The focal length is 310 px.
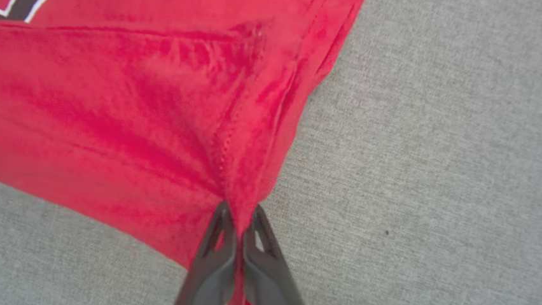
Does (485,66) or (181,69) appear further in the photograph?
(485,66)

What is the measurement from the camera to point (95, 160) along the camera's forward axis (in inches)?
5.47

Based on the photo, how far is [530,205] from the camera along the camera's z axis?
16.2cm

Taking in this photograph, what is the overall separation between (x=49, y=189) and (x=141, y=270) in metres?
0.063

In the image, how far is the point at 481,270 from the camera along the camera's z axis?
15.6cm

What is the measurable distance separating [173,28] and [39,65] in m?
0.071

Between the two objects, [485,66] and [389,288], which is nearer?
[389,288]

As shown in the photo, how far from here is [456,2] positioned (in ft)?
0.581

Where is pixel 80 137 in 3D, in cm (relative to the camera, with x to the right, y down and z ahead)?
(-9.2, -0.8, 14.0)

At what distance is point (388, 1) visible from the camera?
0.173 meters

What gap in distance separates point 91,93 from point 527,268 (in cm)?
22.6

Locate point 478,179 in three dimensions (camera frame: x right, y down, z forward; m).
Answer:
(0.098, 0.014, 0.161)

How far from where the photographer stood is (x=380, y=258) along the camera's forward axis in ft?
0.501

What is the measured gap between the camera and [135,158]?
14.0 cm

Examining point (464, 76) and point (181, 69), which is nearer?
point (181, 69)

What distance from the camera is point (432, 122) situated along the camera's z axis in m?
0.164

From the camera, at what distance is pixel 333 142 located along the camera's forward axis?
15.8 cm

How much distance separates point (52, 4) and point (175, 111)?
3.56 inches

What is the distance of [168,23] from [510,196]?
184mm

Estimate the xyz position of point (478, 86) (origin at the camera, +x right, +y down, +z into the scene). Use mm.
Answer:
(101, -32, 170)

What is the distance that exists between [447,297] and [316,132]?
10.0 cm
